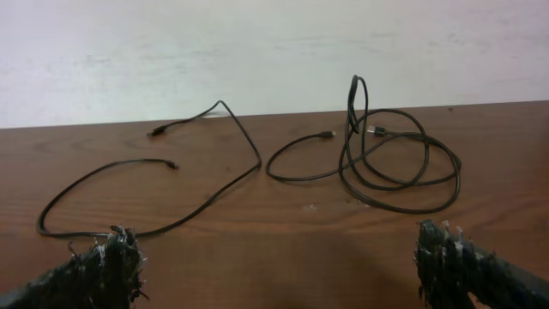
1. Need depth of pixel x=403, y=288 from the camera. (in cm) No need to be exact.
That's 25 centimetres.
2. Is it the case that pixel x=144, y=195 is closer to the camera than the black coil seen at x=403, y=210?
nope
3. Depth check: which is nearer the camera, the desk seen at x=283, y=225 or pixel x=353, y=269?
Pretty sure it's pixel x=353, y=269.
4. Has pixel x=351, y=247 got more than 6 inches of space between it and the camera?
yep
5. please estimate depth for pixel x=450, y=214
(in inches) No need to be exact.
13 inches.
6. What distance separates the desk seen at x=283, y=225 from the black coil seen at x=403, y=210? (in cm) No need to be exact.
~14 centimetres
